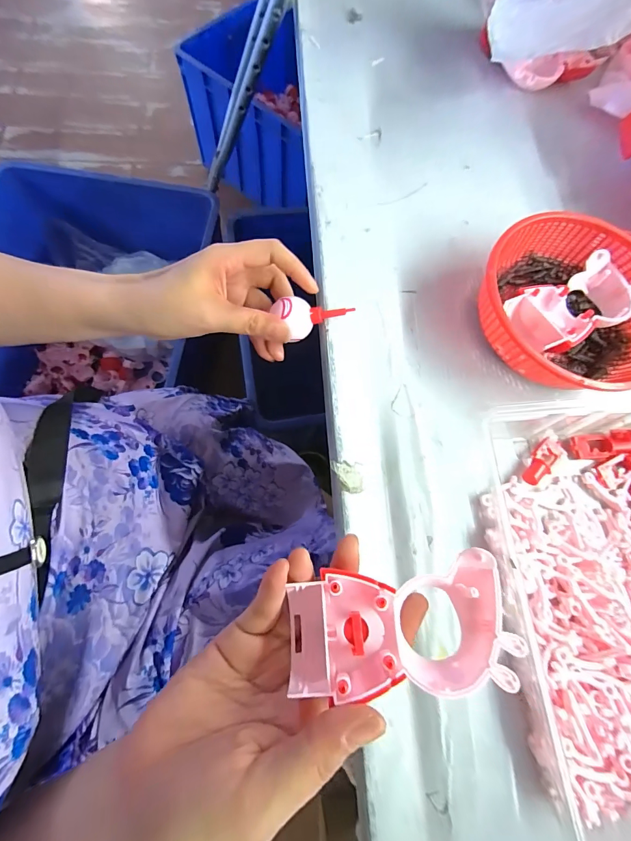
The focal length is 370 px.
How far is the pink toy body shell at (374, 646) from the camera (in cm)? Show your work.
Edges: (290, 667), (526, 648)
Actual span ~ 11.2 cm
Span in the image = sqrt((526 - 290)**2 + (667 - 648)**2) = 237 px
Depth = focal length * actual span / span in the image = 370 * 11.2 / 237 = 17.5 cm
